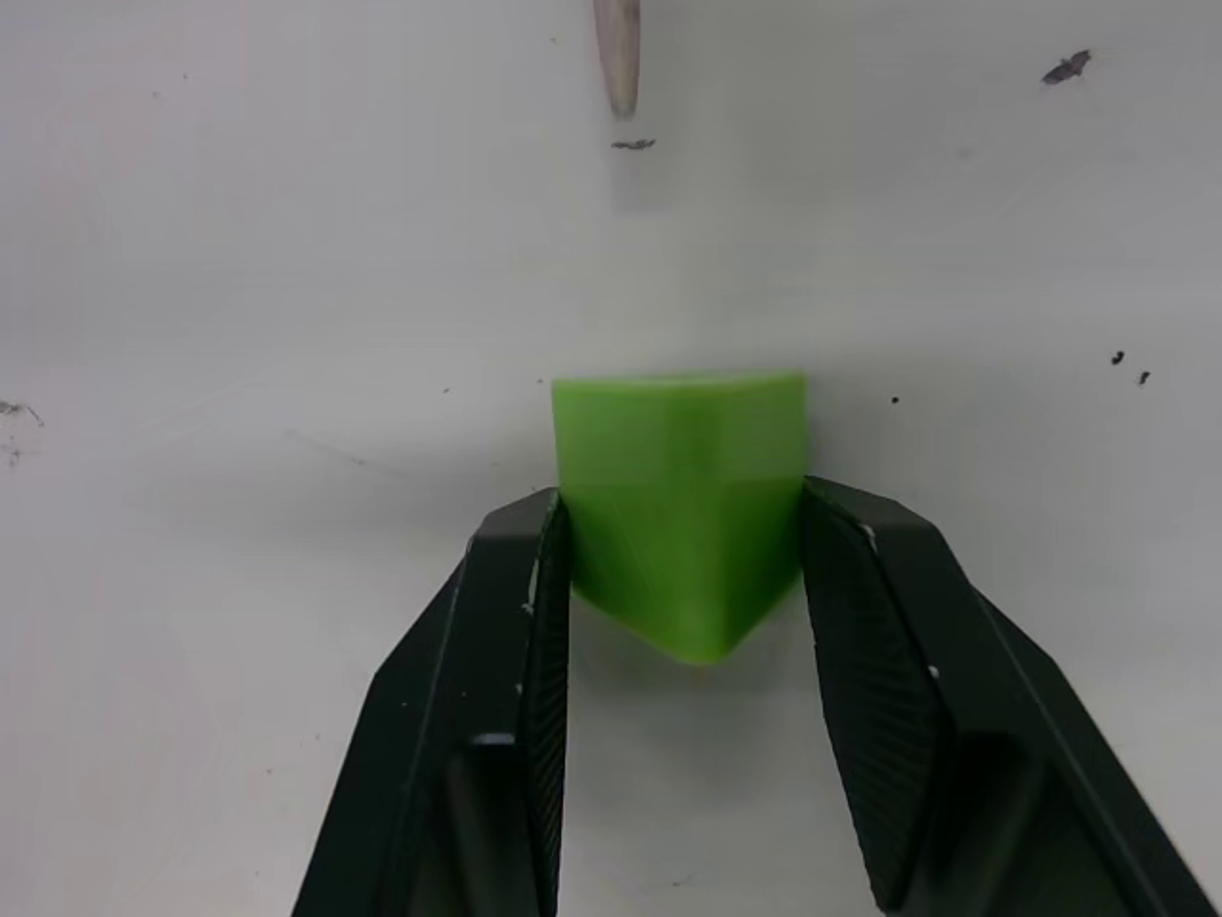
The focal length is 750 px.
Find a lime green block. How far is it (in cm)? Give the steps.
Pixel: (680, 469)
Edges: (678, 376), (686, 659)
Apparent span = √((686 − 678)² + (659 − 376)²) = 283 px
Physical span ≈ 3.2 cm
Depth = focal length × physical span / apparent span = 750 × 3.2 / 283 = 8.5 cm
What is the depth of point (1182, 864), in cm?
5.3
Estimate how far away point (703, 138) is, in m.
0.099
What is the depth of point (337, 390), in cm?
10.3
